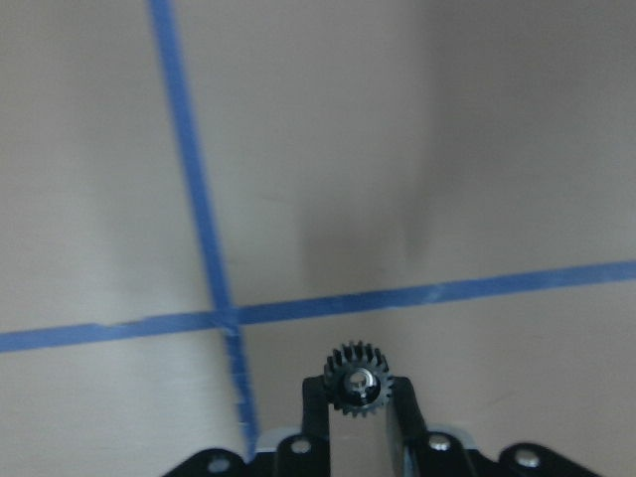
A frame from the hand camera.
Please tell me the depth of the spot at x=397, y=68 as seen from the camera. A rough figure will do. around 208mm
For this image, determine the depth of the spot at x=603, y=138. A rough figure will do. around 216mm
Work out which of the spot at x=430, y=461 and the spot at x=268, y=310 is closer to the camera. the spot at x=430, y=461
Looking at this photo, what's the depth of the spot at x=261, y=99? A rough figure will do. around 209mm
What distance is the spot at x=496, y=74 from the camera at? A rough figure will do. around 209mm
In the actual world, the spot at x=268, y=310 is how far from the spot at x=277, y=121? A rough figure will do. around 92mm
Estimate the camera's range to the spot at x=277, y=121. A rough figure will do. around 212mm
